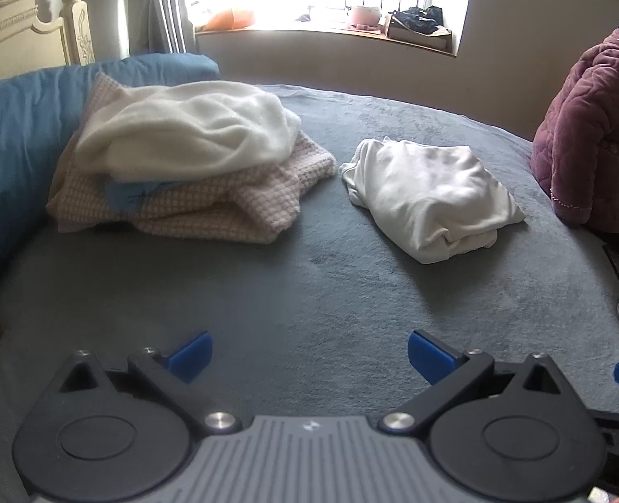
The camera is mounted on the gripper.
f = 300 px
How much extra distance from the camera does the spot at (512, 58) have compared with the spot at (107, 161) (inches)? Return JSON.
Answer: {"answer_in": 28.2}
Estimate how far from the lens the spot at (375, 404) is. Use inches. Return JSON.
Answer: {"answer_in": 11.5}
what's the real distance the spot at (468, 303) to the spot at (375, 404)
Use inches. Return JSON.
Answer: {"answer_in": 8.0}
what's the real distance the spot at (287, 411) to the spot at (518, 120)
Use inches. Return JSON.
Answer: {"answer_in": 74.3}
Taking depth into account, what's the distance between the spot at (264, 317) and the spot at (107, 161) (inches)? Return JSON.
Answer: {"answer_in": 13.5}
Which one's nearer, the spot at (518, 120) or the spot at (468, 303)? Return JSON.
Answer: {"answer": "spot at (468, 303)"}
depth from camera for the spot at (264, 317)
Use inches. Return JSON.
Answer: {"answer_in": 14.2}
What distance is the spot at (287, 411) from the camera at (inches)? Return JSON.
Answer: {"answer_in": 11.2}
